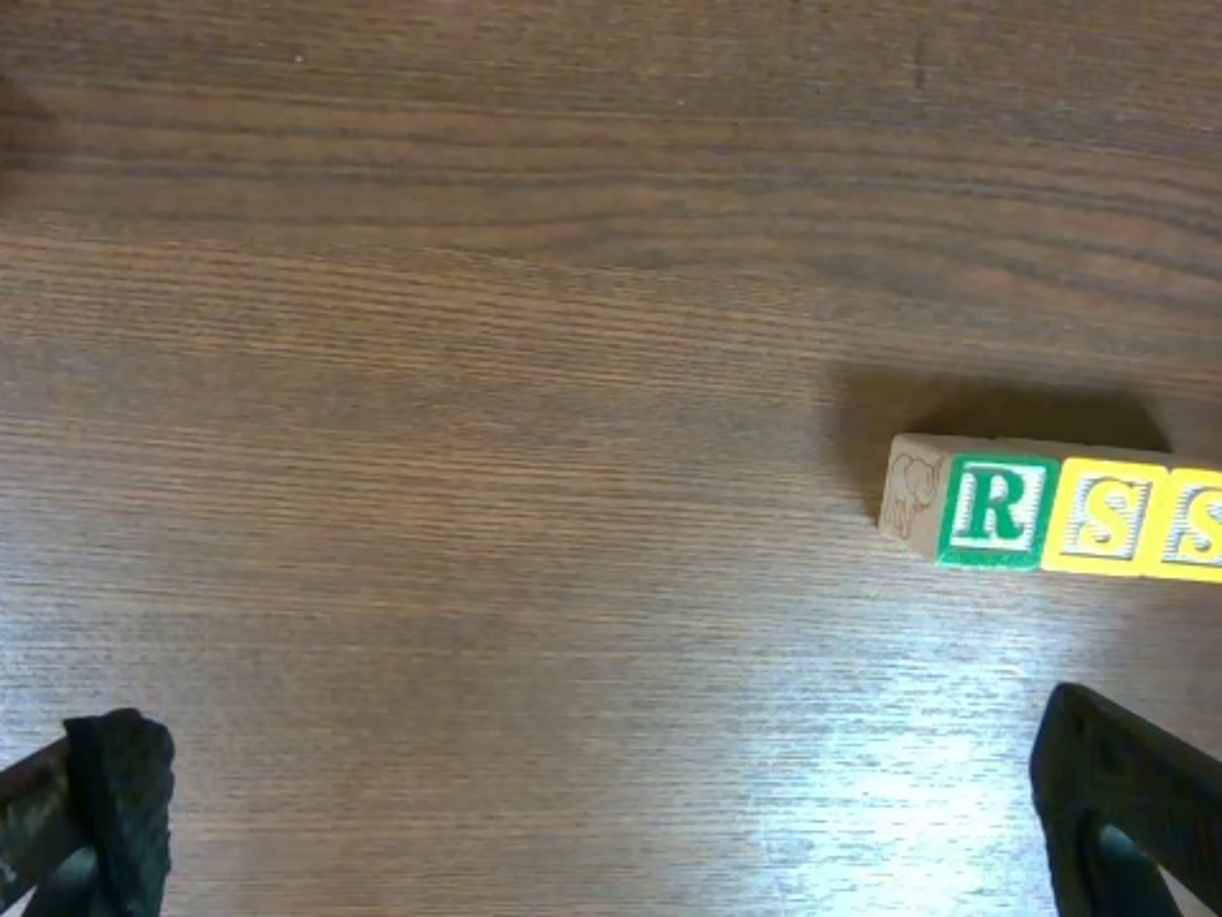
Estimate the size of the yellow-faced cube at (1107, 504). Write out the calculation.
True span ≈ 2.9 cm
Opposite edges: (1101, 572), (1111, 463)
Span in pixels = √((1111 - 1101)² + (572 - 463)²) = 109 px
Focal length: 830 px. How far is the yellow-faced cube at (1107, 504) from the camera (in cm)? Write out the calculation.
Distance = focal length · true span / span in pixels = 830 · 2.9 / 109 = 22.1 cm
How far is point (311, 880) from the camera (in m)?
0.242
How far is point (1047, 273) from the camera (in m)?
0.231
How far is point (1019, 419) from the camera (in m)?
0.239
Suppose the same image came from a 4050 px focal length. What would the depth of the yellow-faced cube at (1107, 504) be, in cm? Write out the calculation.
Distance = focal length · true span / span in pixels = 4050 · 2.9 / 109 = 107.8 cm
